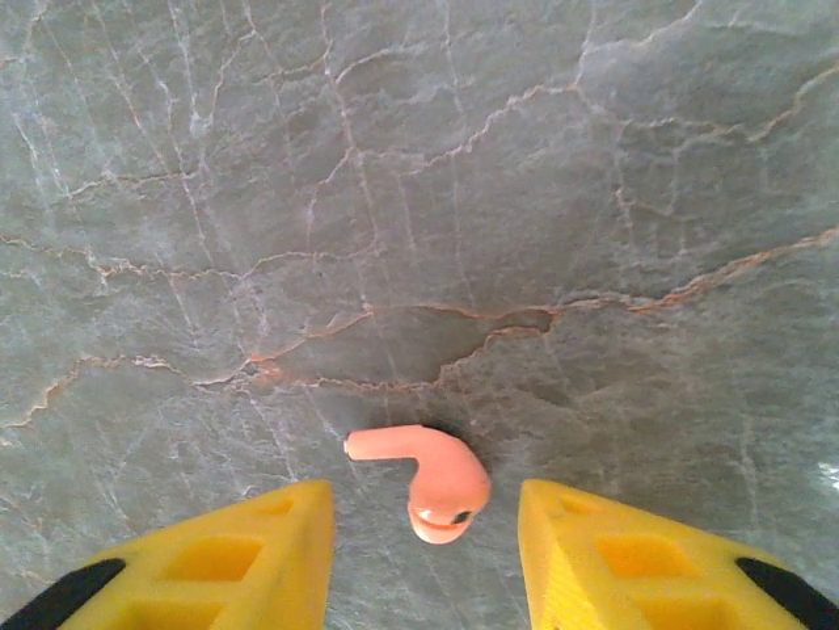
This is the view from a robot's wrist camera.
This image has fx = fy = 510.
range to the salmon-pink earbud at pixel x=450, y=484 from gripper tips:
0.8 cm
